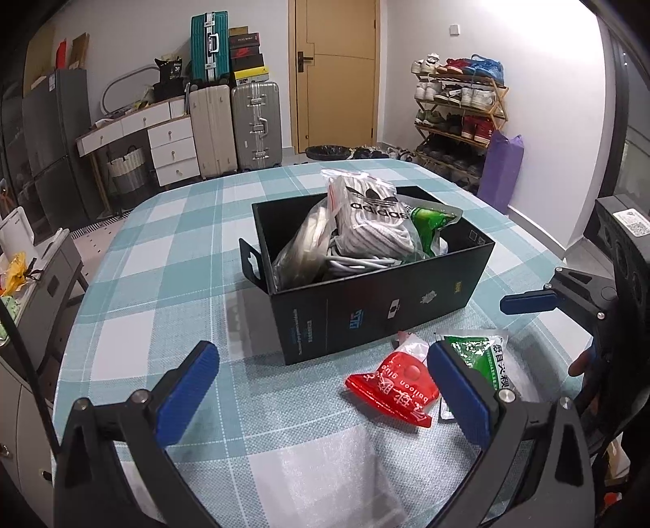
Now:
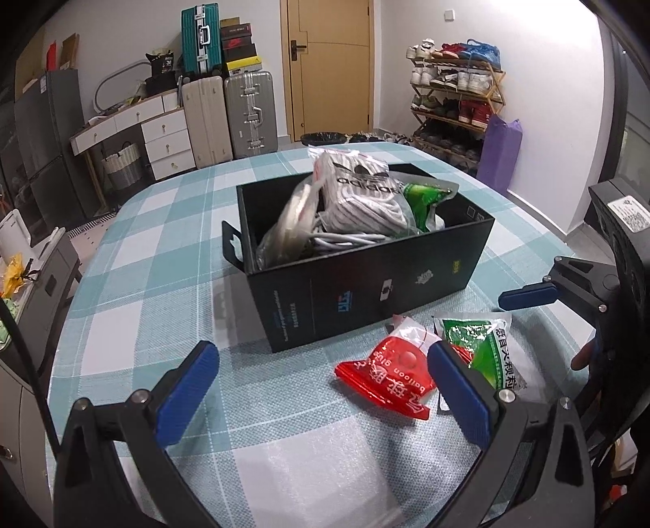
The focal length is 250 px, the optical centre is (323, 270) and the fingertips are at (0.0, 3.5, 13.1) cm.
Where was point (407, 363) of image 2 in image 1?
[412, 376]
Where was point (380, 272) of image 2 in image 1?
[389, 293]
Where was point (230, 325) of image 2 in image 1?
[245, 338]
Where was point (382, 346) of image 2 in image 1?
[389, 360]
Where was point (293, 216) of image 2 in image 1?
[311, 239]
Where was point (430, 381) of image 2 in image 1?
[433, 391]
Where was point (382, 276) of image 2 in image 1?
[390, 297]
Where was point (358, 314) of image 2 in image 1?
[367, 330]
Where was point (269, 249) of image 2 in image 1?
[285, 269]
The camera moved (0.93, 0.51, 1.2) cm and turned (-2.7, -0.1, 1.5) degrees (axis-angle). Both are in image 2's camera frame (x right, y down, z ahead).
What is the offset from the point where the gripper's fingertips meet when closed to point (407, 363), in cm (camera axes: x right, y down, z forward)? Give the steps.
Same point in image 1: (412, 376)
Lens distortion: too large to triangulate
Depth: about 12.9 cm
Right of the camera: about 4.7 cm
Down from the camera: about 5.3 cm
From the fingertips = (right, down, depth) - fingertips = (4.7, 5.3, 12.9) - (0.0, 3.5, 13.1) = (4.7, 1.8, -0.2) cm
Between the fingers? maybe
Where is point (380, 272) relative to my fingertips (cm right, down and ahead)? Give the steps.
Same point in image 1: (389, 293)
Lens distortion: small
Corrected for the turn = (389, 293) rotated by (2.7, 0.1, -1.5) degrees = (390, 279)
Shift in x = 390 - 380 = 10 px
Pixels from centre = 390 - 323 = 67 px
Depth = (focal length * move right - pixels from centre * move ahead) / shift = (250 * 0.93 - 67 * 1.2) / 10 = (232.5 - 80.4) / 10 = 152.1 / 10 = 15.2 cm
Right of the camera = (x - centre x) * depth / focal length = (380 - 323) * 15.2 / 250 = 3.5 cm
Down from the camera = (y - centre y) * depth / focal length = (272 - 270) * 15.2 / 250 = 0.1 cm
From the fingertips = (right, down, depth) - fingertips = (3.5, 0.1, 15.2) - (0.0, 3.5, 13.1) = (3.5, -3.4, 2.1) cm
Between the fingers? no
